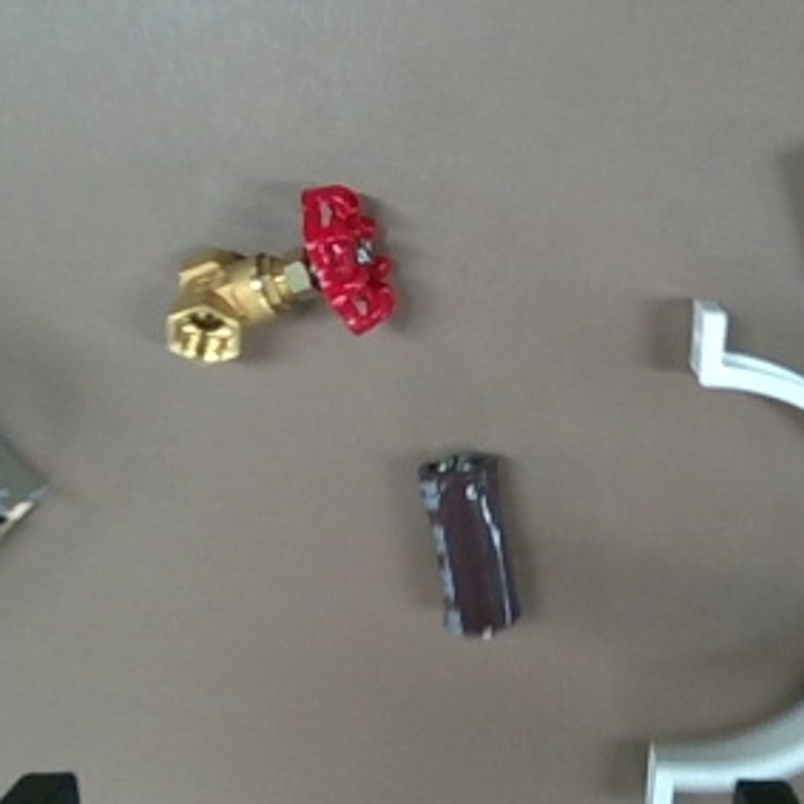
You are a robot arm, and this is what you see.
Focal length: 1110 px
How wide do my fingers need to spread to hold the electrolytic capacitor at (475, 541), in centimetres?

About 2.6 cm

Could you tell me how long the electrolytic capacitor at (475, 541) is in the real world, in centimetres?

About 6.9 cm

